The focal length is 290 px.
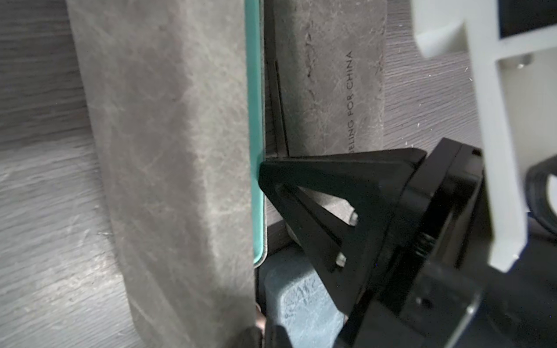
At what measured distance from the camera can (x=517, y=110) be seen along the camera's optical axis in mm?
87

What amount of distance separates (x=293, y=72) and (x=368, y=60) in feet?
0.16

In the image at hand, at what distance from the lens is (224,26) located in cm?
7.0

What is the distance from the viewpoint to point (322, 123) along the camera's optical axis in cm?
15.5

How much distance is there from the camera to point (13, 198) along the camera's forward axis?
110 millimetres

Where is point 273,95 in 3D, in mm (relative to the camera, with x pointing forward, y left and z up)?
(155, 3, 38)

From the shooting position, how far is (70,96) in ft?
0.37

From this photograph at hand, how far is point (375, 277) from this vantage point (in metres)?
0.11

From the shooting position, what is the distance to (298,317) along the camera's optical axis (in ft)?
0.62

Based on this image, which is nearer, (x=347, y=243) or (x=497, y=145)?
(x=497, y=145)

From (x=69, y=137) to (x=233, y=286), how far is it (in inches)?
3.65

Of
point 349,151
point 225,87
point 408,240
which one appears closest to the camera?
point 225,87

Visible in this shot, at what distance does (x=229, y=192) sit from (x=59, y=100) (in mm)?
88

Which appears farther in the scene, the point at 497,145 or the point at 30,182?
the point at 30,182

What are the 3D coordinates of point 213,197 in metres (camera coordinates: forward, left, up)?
(0.075, 0.017, -0.006)

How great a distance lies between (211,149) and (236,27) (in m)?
0.03

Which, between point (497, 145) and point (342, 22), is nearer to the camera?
point (497, 145)

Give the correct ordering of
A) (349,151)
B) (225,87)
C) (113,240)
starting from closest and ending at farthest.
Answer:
(225,87) → (113,240) → (349,151)

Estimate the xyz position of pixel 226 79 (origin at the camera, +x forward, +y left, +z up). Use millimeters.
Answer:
(72, 13, 22)

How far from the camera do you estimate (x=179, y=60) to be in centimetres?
6.6

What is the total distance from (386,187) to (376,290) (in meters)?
0.04

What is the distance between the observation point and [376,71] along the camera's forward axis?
0.17 m

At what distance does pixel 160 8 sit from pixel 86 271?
12.3cm
